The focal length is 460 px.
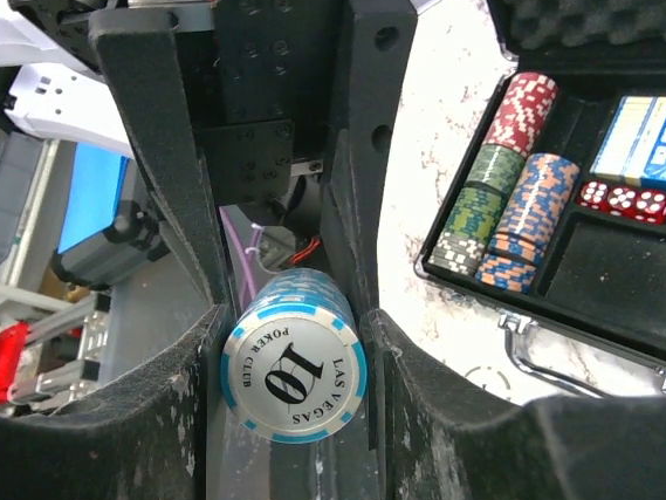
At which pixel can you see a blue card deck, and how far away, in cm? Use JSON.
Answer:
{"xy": [663, 137], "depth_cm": 31.8}

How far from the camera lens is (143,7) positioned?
124 millimetres

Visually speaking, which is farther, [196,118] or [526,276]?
[526,276]

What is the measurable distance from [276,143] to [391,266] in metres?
0.290

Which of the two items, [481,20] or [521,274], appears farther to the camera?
[481,20]

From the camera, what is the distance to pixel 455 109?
477 mm

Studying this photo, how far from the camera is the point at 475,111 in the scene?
45.9cm

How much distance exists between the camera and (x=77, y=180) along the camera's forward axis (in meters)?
0.768

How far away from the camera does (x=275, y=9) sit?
0.137 metres

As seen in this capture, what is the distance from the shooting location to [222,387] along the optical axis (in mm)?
82

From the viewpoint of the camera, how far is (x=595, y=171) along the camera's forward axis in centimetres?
33.8

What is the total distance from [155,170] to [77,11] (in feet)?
0.467

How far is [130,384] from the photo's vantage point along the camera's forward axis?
8.3cm

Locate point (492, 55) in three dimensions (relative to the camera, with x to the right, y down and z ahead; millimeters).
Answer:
(164, -200, 474)

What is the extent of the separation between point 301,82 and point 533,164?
0.822ft

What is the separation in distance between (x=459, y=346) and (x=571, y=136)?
19.7 cm

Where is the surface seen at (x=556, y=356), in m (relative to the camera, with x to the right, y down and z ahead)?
(0.164, 0.078, 0.334)

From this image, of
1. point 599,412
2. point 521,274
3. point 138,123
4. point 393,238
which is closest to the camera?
point 599,412
